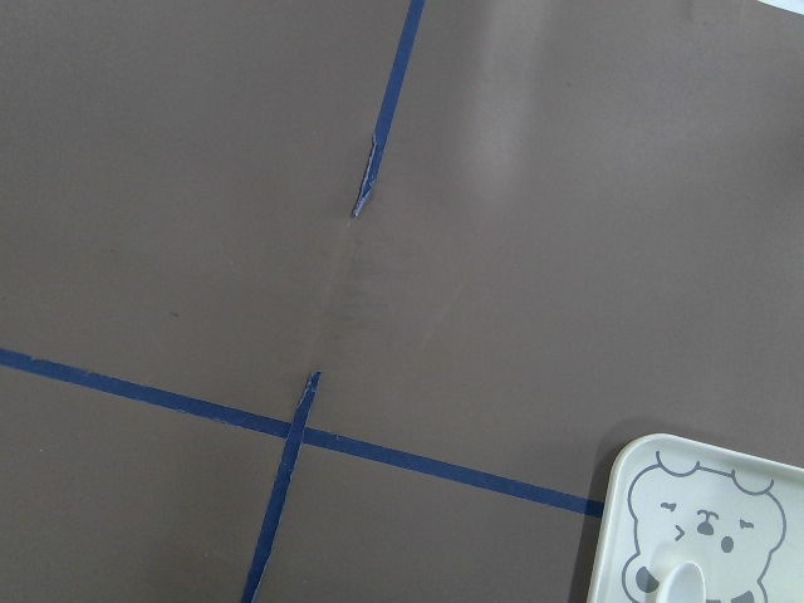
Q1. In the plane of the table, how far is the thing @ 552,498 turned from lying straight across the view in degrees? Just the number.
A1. 15

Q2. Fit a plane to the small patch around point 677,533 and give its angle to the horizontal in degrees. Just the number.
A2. 1

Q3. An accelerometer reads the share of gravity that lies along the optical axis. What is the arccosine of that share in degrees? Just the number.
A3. 11

